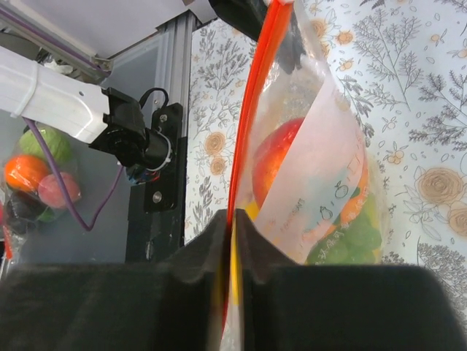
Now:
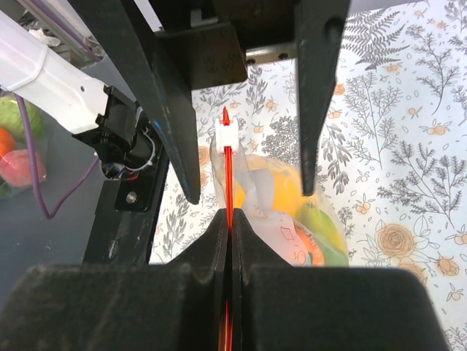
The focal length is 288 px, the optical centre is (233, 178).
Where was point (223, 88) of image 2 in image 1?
[226, 69]
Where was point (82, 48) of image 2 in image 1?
[91, 67]
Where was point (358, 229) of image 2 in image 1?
[394, 181]
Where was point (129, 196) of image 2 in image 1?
[155, 196]
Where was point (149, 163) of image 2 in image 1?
[168, 160]
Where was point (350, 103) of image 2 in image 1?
[361, 48]
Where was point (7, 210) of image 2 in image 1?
[55, 231]
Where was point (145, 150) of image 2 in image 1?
[161, 148]
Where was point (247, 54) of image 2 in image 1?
out of view
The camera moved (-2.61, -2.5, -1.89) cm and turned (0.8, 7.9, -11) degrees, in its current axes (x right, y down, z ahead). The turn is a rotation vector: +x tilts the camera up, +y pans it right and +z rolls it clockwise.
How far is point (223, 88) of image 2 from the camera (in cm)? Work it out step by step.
Match in image 1: (226, 69)
Lens distortion: small
Without the rotation = (226, 69) rotated by (-0.8, -7.9, 11) degrees = (207, 70)
Shift in y = 70 − 88 = -18 px
Pixels from centre = 70 − 178 = -108 px
Depth = (focal length × move down − pixels from centre × move ahead) ÷ shift = (288 × (-2.5) − (-108) × (-1.89)) ÷ (-18) = (-720 − 204.12) ÷ (-18) = -924.12 ÷ (-18) = 51.3 cm
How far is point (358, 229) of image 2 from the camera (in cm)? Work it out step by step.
Match in image 1: (394, 181)
Lens distortion: small
Without the rotation = (394, 181) rotated by (-0.8, -7.9, 11) degrees = (342, 210)
Shift in y = 210 − 229 = -19 px
Pixels from centre = 210 − 178 = 32 px
Depth = (focal length × move down − pixels from centre × move ahead) ÷ shift = (288 × (-2.5) − 32 × (-1.89)) ÷ (-19) = (-720 − (-60.48)) ÷ (-19) = -659.52 ÷ (-19) = 34.7 cm
